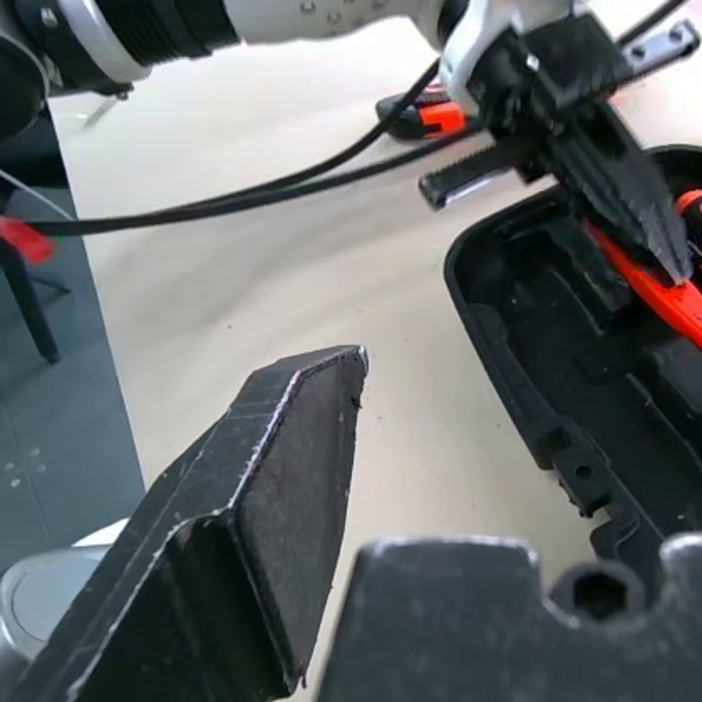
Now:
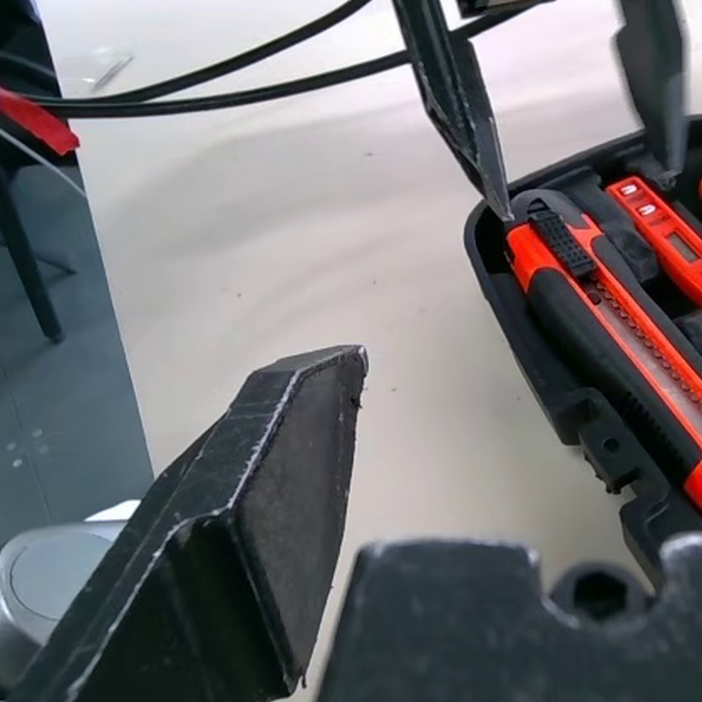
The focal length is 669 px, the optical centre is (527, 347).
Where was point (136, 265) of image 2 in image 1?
[129, 299]
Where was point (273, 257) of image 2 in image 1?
[262, 289]
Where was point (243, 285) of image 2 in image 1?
[233, 317]
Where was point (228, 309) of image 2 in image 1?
[219, 341]
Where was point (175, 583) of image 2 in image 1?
on the gripper
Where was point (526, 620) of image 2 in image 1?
on the gripper
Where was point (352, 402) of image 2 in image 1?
on the gripper
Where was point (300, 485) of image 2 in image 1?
on the gripper
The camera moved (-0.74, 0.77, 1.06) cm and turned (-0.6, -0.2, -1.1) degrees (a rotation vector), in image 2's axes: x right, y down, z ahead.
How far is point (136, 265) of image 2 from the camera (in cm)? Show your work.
Same point in image 1: (129, 299)
Lens distortion: small
Corrected for the turn = (129, 299) rotated by (0.6, 0.2, 1.1) degrees = (133, 284)
Disparity in y = 284 - 265 = 19 px
Pixels from centre = 284 - 347 = -63 px
Depth = (focal length * move down - pixels from centre * move ahead) / disparity = (669 * 0.77 - (-63) * 1.06) / 19 = (515.13 - (-66.78)) / 19 = 581.91 / 19 = 30.6 cm
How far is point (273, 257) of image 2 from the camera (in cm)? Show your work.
Same point in image 1: (262, 289)
Lens distortion: small
Corrected for the turn = (262, 289) rotated by (0.6, 0.2, 1.1) degrees = (266, 277)
Disparity in y = 277 - 257 = 20 px
Pixels from centre = 277 - 347 = -70 px
Depth = (focal length * move down - pixels from centre * move ahead) / disparity = (669 * 0.77 - (-70) * 1.06) / 20 = (515.13 - (-74.2)) / 20 = 589.33 / 20 = 29.5 cm
